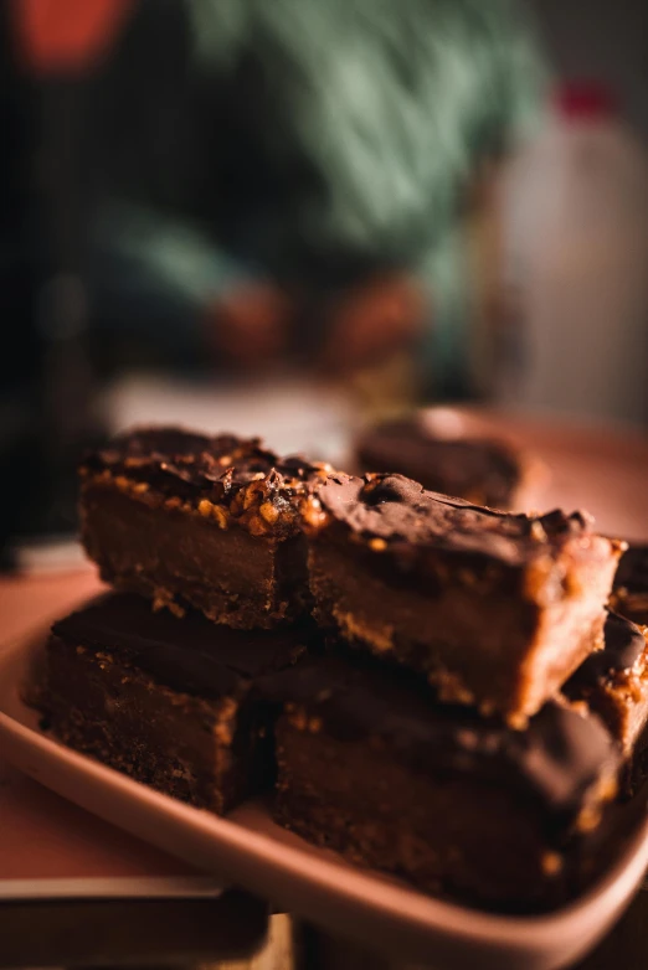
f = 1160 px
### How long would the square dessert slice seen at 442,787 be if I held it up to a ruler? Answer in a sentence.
Physically, the square dessert slice seen at 442,787 is about 50 mm in length.

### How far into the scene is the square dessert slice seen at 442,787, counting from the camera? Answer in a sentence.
In camera coordinates, the square dessert slice seen at 442,787 has a depth of 170 mm.

